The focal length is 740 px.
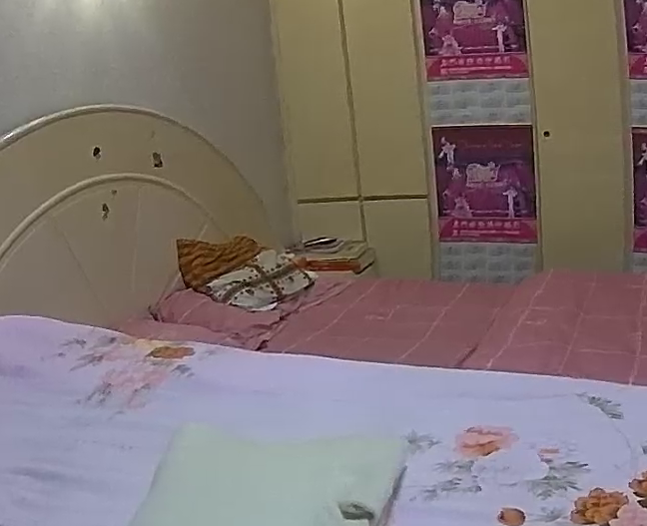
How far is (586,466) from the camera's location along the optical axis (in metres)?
0.602

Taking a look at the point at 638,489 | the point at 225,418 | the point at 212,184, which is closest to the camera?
the point at 638,489

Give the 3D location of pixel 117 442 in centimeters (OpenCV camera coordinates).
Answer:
(-20.7, 17.3, 71.1)

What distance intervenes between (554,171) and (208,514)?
2.449 meters

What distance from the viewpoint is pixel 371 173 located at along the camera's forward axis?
9.822ft

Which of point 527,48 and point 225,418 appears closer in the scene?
point 225,418

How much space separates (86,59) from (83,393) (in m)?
1.443

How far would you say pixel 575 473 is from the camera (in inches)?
23.28

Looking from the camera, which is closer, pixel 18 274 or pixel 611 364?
pixel 611 364

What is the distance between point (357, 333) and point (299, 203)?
4.184ft

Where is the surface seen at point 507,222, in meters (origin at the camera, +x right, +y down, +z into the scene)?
(0.697, -0.174, 2.819)

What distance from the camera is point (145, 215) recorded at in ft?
7.020

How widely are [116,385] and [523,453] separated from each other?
0.468 m

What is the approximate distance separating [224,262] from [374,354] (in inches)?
29.71

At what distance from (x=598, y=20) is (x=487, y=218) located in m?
0.885

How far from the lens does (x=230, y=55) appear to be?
2694 millimetres

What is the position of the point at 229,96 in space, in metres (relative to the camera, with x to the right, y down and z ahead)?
(-0.339, -0.622, 2.698)

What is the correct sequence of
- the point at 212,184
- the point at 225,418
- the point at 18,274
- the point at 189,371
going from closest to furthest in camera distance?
the point at 225,418, the point at 189,371, the point at 18,274, the point at 212,184

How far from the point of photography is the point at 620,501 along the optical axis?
21.45 inches

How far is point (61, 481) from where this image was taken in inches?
25.39

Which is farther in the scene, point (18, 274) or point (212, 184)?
point (212, 184)

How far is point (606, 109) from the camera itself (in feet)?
8.467

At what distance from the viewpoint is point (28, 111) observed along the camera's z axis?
1798mm
